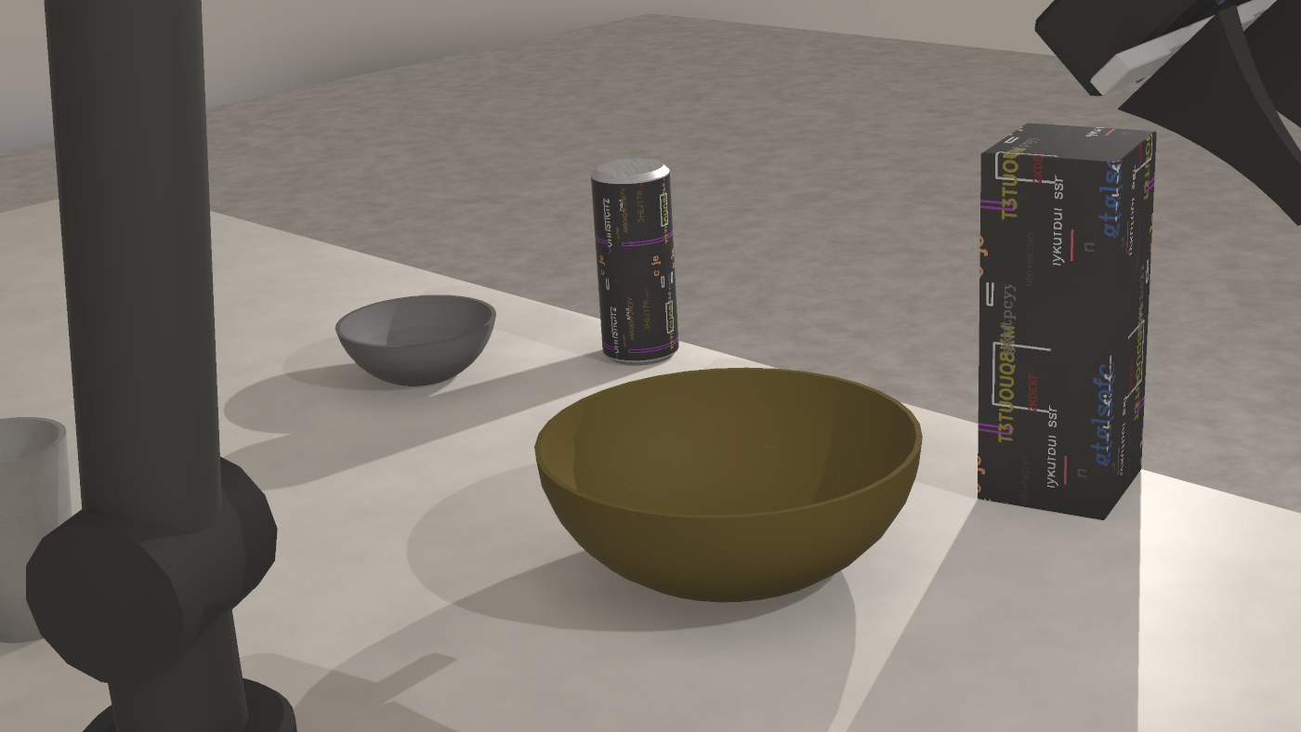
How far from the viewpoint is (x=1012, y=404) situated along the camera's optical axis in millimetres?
950

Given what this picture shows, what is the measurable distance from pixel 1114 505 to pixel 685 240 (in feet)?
10.54

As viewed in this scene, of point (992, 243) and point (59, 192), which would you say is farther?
point (992, 243)

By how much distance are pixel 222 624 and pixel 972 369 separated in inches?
104.59

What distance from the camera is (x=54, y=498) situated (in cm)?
86.8

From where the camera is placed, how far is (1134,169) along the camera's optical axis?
2.971ft

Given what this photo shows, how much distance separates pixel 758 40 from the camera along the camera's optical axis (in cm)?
658.6

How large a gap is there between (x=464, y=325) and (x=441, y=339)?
0.02 meters

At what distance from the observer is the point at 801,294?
146.23 inches

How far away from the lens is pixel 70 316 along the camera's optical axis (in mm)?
654

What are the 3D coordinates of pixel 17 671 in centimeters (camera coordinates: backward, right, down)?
(-85.6, -30.7, 14.8)

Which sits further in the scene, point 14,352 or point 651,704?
point 14,352

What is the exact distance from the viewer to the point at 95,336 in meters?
0.64

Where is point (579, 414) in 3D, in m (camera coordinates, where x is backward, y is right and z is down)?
(-0.952, -0.038, 0.026)

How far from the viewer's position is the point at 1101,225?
89.2 cm

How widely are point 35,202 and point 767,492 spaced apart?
4.26 meters

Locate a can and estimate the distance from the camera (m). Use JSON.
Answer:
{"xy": [635, 260], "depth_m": 1.181}
